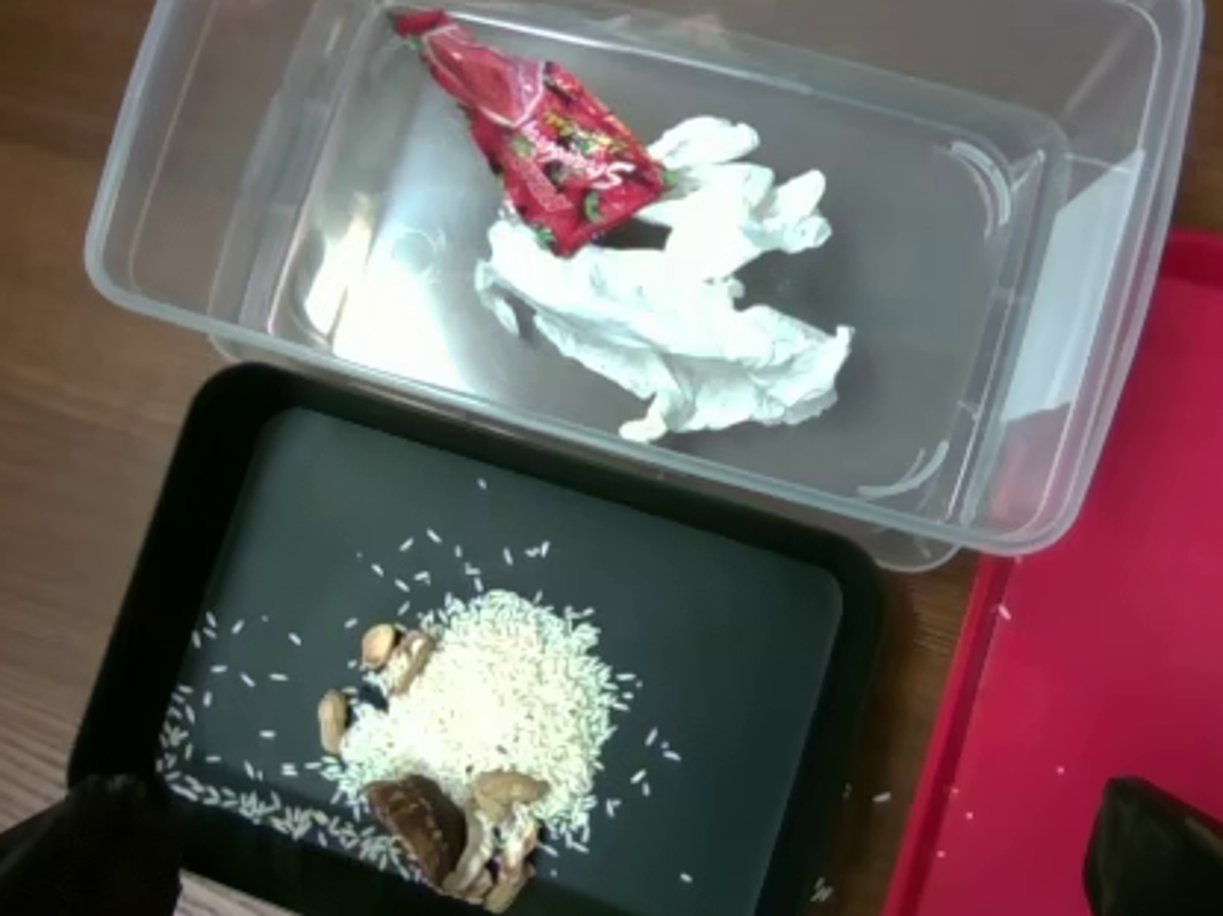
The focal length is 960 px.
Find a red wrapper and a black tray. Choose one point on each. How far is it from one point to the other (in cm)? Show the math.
Red wrapper: pixel (582, 178), depth ≈ 36.2 cm
Black tray: pixel (319, 475), depth ≈ 39.3 cm
Offset across the image ≈ 15.7 cm
Depth offset = 39.3 - 36.2 = 3.1 cm
Straight-line distance = √(offset across the image² + depth offset²) = √(15.7² + 3.1²) = 16.0 cm
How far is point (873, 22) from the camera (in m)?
0.350
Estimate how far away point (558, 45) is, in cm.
40.0
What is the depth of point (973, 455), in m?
0.363
